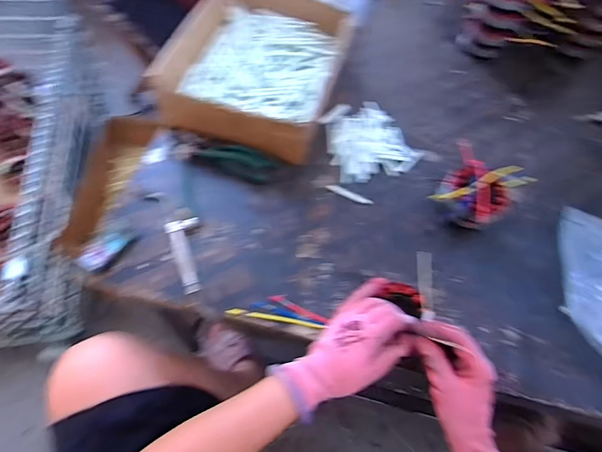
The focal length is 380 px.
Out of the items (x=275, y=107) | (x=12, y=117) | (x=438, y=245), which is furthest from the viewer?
(x=12, y=117)

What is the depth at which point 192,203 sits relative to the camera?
541 millimetres

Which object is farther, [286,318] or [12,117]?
[12,117]

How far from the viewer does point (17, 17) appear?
1015mm

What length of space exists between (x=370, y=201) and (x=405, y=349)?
0.241m

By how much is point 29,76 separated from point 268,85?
84.0cm

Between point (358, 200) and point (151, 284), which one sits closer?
point (151, 284)

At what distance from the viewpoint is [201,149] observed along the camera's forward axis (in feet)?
1.896

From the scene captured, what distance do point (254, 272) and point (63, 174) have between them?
0.618 metres

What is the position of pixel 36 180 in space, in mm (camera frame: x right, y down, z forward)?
(-528, -90, 774)

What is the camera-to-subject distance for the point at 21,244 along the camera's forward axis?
2.327 ft

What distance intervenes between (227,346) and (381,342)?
1.455 ft

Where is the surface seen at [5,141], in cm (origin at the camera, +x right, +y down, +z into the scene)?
(-82.0, -23.5, 108.0)

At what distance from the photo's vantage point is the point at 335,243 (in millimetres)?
535

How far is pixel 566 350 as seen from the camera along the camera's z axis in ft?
1.561

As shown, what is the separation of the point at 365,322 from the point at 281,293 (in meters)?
0.121

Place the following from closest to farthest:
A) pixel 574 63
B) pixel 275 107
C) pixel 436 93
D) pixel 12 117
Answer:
pixel 275 107 → pixel 436 93 → pixel 574 63 → pixel 12 117

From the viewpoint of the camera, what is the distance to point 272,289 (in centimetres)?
49.0

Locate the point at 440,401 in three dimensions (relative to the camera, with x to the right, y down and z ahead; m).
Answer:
(0.147, 0.184, 0.387)

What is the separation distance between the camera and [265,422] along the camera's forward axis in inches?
14.90

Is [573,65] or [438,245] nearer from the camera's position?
[438,245]

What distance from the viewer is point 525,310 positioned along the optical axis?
0.496 m

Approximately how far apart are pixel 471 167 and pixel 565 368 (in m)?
0.299
